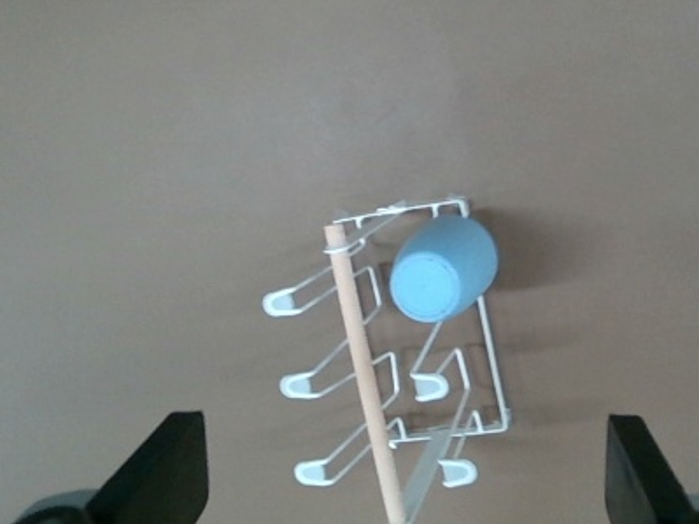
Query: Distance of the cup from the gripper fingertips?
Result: 31.8 cm.
